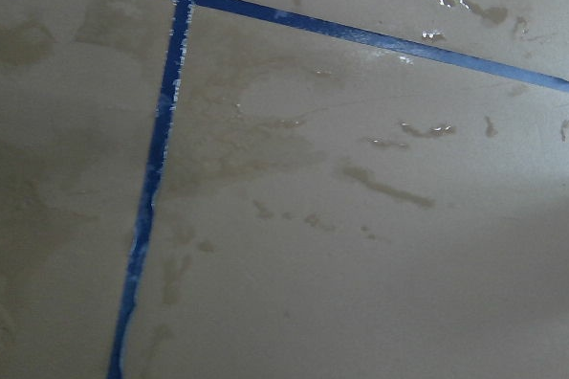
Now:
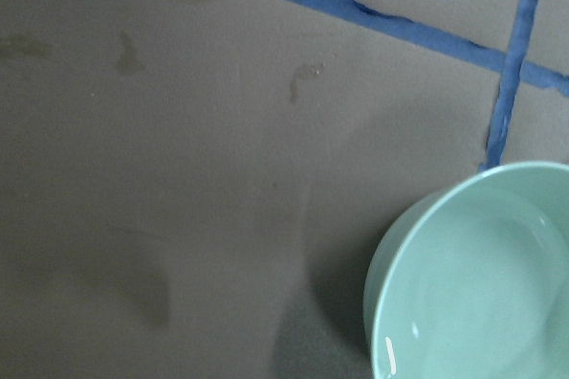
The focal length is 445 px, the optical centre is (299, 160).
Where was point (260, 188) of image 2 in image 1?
[556, 187]
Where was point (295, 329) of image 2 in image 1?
out of view
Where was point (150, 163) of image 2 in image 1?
[508, 181]
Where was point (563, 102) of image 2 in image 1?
out of view
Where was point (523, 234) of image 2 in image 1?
out of view
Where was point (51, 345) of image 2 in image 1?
[481, 283]
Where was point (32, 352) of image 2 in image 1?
[474, 289]
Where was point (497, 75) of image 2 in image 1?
out of view
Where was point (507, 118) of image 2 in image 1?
out of view
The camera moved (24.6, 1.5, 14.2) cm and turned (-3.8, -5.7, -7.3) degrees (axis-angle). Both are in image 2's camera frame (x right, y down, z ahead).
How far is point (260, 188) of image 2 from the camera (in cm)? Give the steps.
Same point in image 1: (556, 187)
Lens distortion: small
With the camera's turn undone = (556, 187) rotated by (3.8, 5.7, 7.3) degrees = (613, 196)
Disparity in x = 613 - 260 = 353 px
Pixels from centre = 613 - 299 = 314 px
Depth = (focal length · move right - pixels from centre · move ahead) / disparity = (445 · 24.6 - 314 · 14.2) / 353 = (10947 - 4458.8) / 353 = 6488.2 / 353 = 18.4 cm
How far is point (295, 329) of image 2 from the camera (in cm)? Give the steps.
Same point in image 1: out of view, so can't triangulate
Depth ≈ 18.6 cm
